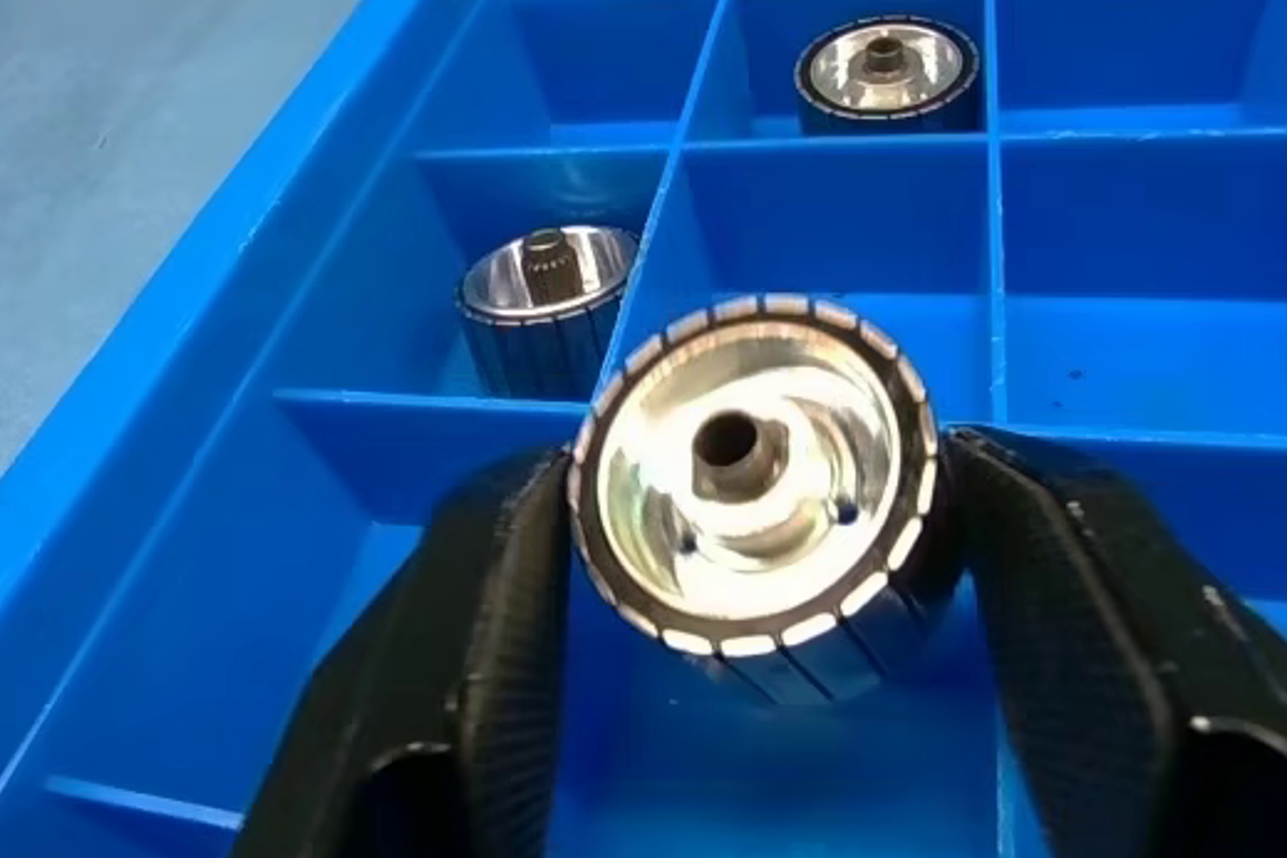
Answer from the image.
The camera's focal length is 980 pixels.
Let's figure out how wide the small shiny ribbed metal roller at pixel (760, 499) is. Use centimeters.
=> ~4.2 centimeters
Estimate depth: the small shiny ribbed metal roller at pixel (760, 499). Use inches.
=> ~3.9 inches
